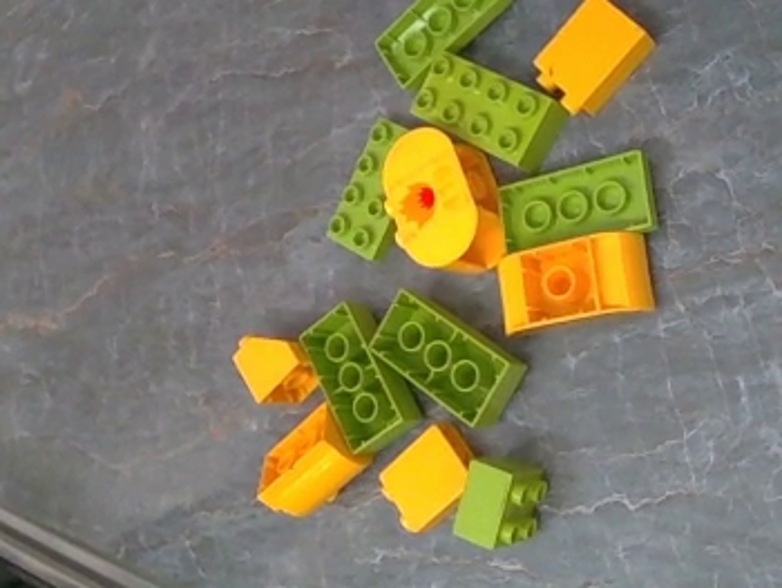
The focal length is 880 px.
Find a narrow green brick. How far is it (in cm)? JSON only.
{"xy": [372, 403], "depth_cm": 40.1}
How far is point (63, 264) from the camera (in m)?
0.561
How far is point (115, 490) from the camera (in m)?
0.513
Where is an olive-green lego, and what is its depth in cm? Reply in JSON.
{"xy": [606, 195], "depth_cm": 35.5}
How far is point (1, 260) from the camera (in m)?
0.602
